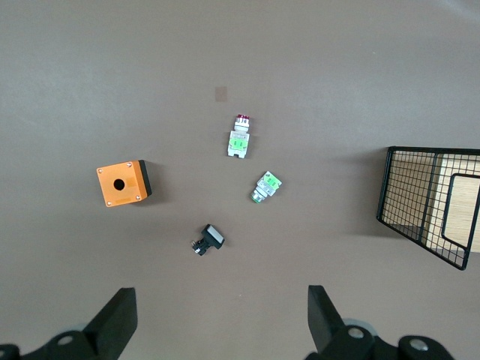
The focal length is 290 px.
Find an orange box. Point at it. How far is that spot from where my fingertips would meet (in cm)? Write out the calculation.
Where the fingertips would meet: at (224, 293), depth ≈ 16.4 cm
Orange box: at (124, 180), depth ≈ 54.9 cm
Ahead = object depth − fingertip depth = 54.9 − 16.4 = 38.5 cm
Right of the fingertips ≈ -21.4 cm
Down from the fingertips ≈ -6.8 cm
Total distance = √(ahead² + right² + down²) = √(38.5² + (-21.4)² + (-6.8)²) = 44.6 cm
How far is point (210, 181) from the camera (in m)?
0.61
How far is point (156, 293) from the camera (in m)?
0.65
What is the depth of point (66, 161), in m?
0.61
